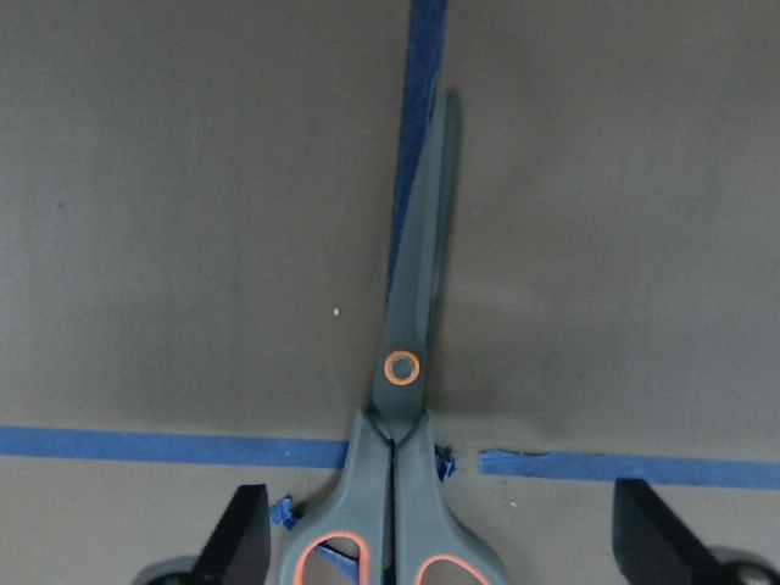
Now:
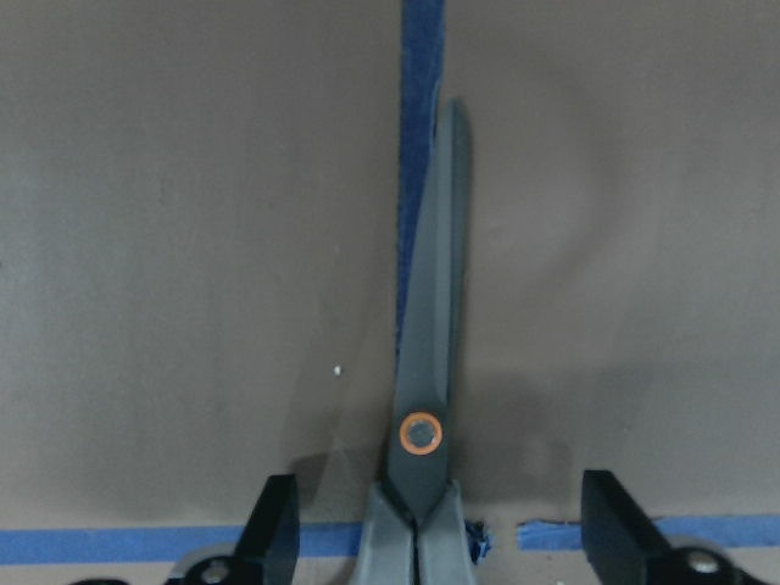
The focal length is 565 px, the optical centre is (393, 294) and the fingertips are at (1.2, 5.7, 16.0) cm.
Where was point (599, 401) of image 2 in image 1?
[555, 354]
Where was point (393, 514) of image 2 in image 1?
[374, 434]
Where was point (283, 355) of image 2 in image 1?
[292, 296]
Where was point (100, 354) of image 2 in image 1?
[140, 285]
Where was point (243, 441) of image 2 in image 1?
[254, 367]
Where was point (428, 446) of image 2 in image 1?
[407, 378]
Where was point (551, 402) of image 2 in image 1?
[513, 351]
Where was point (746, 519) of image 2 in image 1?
[676, 461]
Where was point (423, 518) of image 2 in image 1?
[400, 439]
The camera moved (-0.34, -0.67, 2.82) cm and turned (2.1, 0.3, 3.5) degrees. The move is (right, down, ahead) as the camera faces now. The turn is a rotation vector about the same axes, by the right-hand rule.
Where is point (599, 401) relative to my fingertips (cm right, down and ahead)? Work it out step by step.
Match in image 1: (555, 354)
Lens distortion: small
Without the rotation = (555, 354) rotated by (-2.1, -0.3, -3.5) degrees = (556, 365)
Shift in x = 556 - 599 = -43 px
Pixels from centre = 556 - 393 = 163 px
Depth = (focal length * move right - pixels from centre * move ahead) / shift = (565 * (-0.34) - 163 * 2.82) / (-43) = (-192.1 - 459.66) / (-43) = -651.76 / (-43) = 15.2 cm
Right of the camera = (x - centre x) * depth / focal length = (599 - 393) * 15.2 / 565 = 5.5 cm
Down from the camera = (y - centre y) * depth / focal length = (401 - 294) * 15.2 / 565 = 2.9 cm
From the fingertips = (right, down, depth) - fingertips = (5.5, 2.9, 15.2) - (1.2, 5.7, 16.0) = (4.3, -2.8, -0.8) cm
Between the fingers? no
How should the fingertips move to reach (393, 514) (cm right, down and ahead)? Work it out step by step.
Match in image 1: (374, 434)
Lens distortion: small
Without the rotation = (374, 434) rotated by (-2.1, -0.3, -3.5) degrees = (380, 457)
Shift in y = 457 - 514 = -57 px
Pixels from centre = 457 - 294 = 163 px
Depth = (focal length * move down - pixels from centre * move ahead) / shift = (565 * (-0.67) - 163 * 2.82) / (-57) = (-378.55 - 459.66) / (-57) = -838.21 / (-57) = 14.7 cm
Right of the camera = (x - centre x) * depth / focal length = (393 - 393) * 14.7 / 565 = 0.0 cm
Down from the camera = (y - centre y) * depth / focal length = (514 - 294) * 14.7 / 565 = 5.7 cm
From the fingertips = (right, down, depth) - fingertips = (0.0, 5.7, 14.7) - (1.2, 5.7, 16.0) = (-1.2, 0.0, -1.3) cm
Between the fingers? yes
